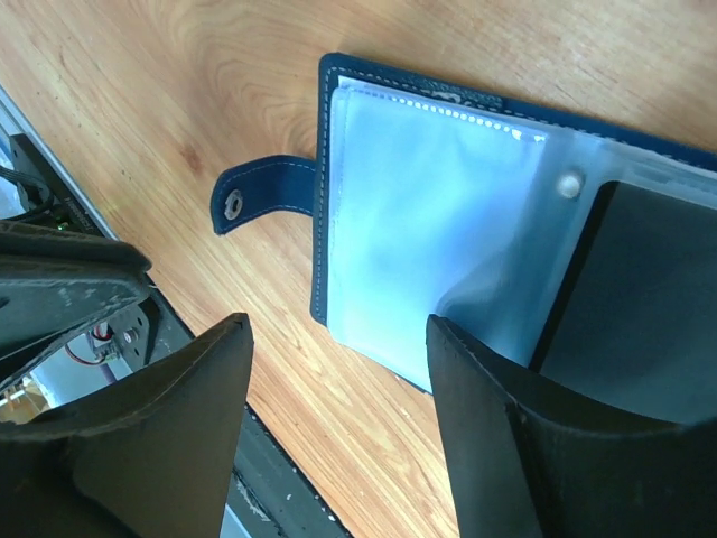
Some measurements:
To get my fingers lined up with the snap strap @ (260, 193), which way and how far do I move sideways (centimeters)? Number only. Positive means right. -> -2.3
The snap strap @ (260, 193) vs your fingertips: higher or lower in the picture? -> Higher
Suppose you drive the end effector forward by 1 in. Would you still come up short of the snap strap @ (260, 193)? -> Yep
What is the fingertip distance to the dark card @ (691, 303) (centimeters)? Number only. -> 9.4
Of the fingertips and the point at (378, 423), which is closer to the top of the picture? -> The fingertips
